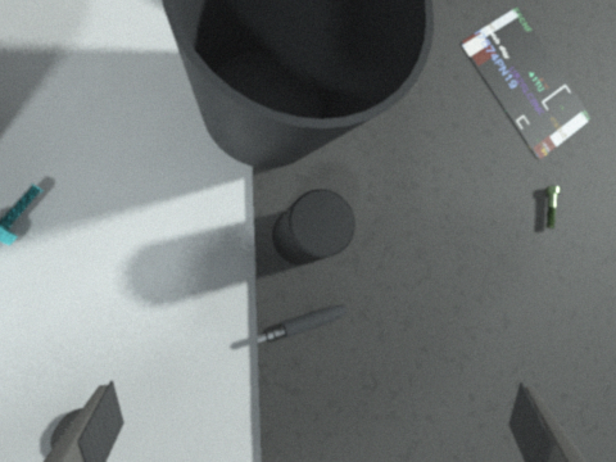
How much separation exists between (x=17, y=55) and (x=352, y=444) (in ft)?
0.794

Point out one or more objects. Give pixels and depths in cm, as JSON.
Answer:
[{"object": "plug", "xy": [306, 322], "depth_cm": 22.1}, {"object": "card", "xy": [526, 82], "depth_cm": 28.3}, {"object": "bolt", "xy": [9, 217], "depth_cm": 19.9}, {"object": "cylinder", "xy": [313, 227], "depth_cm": 19.1}, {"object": "cup", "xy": [297, 68], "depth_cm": 24.3}]

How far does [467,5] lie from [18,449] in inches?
12.93

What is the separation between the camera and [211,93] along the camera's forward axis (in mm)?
148

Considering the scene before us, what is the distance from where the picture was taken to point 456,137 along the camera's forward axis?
266mm

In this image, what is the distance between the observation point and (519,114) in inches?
10.94

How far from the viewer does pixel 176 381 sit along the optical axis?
0.700 feet

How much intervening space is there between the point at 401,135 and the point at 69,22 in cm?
17.6

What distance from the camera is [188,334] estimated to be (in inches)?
8.57

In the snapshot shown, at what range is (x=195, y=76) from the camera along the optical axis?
0.148m

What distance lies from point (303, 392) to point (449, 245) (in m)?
0.111

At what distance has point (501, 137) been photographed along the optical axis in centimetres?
27.3

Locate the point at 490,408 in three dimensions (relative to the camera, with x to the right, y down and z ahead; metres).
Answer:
(0.099, 0.096, 0.246)

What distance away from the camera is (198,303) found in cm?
22.1

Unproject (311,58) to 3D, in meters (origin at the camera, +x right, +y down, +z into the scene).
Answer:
(0.002, -0.087, 0.233)
